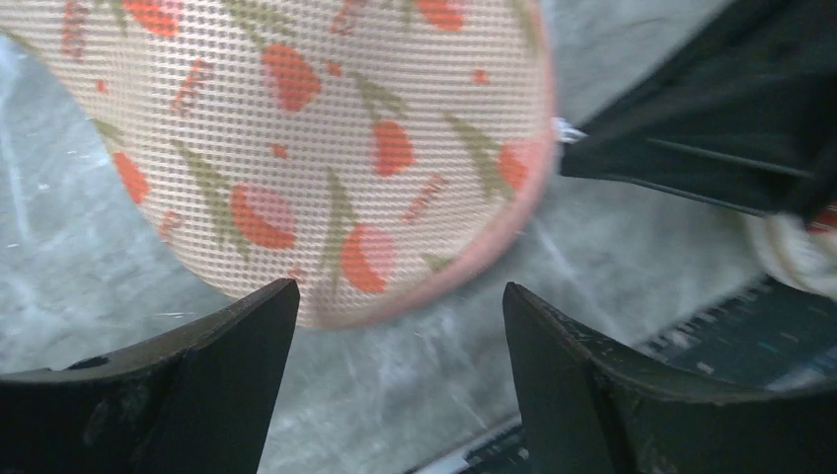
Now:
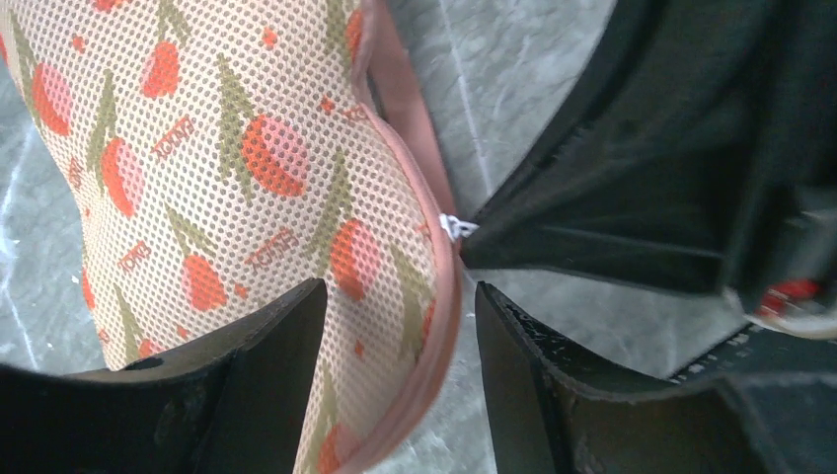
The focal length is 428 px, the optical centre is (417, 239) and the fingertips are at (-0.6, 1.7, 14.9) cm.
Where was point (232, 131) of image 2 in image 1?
out of view
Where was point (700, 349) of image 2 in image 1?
[710, 297]
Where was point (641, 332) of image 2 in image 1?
[665, 274]
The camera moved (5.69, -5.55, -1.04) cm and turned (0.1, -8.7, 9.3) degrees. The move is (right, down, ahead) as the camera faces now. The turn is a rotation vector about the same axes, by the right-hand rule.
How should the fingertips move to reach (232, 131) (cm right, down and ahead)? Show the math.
In image 1: out of view, so can't triangulate
Depth ≈ 15.2 cm
Right of the camera = (x − centre x) × depth / focal length = (232 − 417) × 15.2 / 428 = -6.6 cm
Down from the camera = (y − centre y) × depth / focal length = (131 − 239) × 15.2 / 428 = -3.8 cm
From the fingertips = (right, down, depth) − fingertips = (-6.6, -3.8, 15.2) − (-0.6, 1.7, 14.9) = (-6.0, -5.5, 0.3) cm
If I closed now, would that point be between the fingertips? no
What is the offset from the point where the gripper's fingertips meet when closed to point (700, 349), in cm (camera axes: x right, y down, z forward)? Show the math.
In image 1: (710, 297)
Lens distortion: small
Corrected for the turn = (710, 297) rotated by (-0.1, 8.7, -9.3) degrees = (824, 245)
Parallax in x = 824 − 700 = 124 px
Pixels from centre = 824 − 417 = 407 px
Depth = (focal length × move right − pixels from centre × move ahead) / parallax = (428 × 5.69 − 407 × (-1.04)) / 124 = (2435.32 − (-423.28)) / 124 = 2858.6 / 124 = 23.1 cm
Right of the camera ≈ 15.5 cm
Down from the camera ≈ 6.0 cm
From the fingertips = (right, down, depth) − fingertips = (15.5, 6.0, 23.1) − (-0.6, 1.7, 14.9) = (16.1, 4.3, 8.2) cm
If I closed now, would that point be between the fingertips? no
